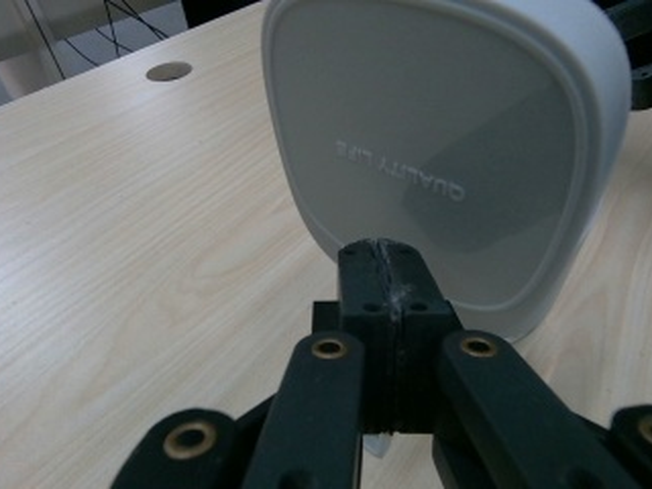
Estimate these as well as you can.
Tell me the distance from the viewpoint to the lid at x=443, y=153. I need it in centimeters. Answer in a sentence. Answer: Its depth is about 12.1 cm.
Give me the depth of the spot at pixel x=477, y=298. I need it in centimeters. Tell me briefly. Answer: Close to 13.7 cm.
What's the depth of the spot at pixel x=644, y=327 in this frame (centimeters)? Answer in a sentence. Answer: It's roughly 22.4 cm from the lens.
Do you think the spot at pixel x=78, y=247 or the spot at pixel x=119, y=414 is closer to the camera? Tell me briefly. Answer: The spot at pixel x=119, y=414, I think.
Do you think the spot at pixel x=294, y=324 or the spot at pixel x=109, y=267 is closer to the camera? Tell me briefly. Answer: The spot at pixel x=294, y=324, it seems.
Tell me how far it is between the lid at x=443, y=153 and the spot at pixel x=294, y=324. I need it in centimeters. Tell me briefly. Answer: Roughly 14.3 cm.
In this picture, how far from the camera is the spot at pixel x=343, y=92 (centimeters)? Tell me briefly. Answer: Roughly 13.1 cm.
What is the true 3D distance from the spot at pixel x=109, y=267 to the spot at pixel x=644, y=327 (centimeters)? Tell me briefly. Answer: 30.4 cm
